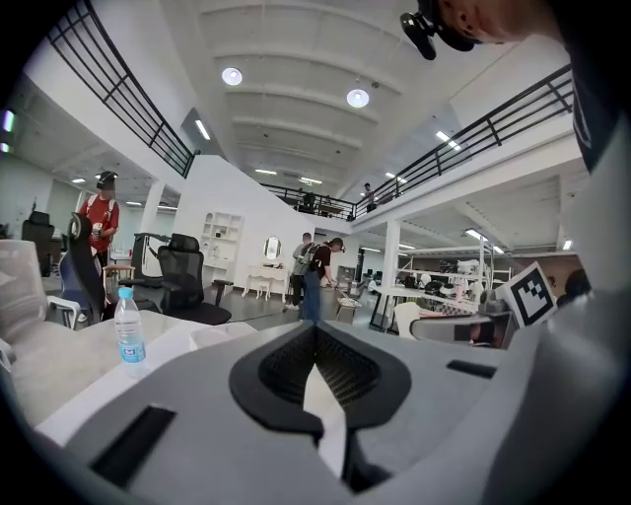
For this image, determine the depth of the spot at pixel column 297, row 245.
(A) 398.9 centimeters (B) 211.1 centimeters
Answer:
A
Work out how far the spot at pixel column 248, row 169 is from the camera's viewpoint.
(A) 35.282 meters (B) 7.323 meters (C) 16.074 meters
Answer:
B
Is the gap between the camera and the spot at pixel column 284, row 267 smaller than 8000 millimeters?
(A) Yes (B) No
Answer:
A
